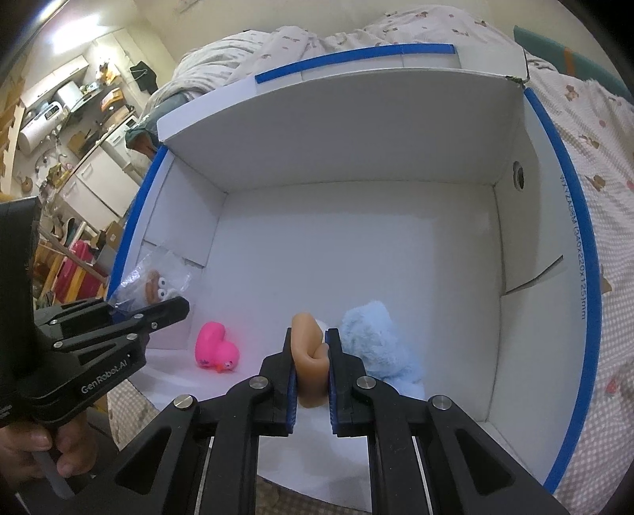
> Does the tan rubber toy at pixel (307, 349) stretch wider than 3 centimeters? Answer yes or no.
no
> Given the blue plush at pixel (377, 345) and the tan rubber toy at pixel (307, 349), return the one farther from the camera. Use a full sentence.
Seen from the camera, of the blue plush at pixel (377, 345) and the tan rubber toy at pixel (307, 349) the further one is the blue plush.
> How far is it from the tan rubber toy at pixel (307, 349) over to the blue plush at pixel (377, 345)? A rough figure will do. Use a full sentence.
Going straight from the tan rubber toy at pixel (307, 349) to the blue plush at pixel (377, 345) covers 6 centimeters.
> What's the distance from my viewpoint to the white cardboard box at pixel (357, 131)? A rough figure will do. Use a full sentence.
The white cardboard box at pixel (357, 131) lies at roughly 17 centimeters from the camera.
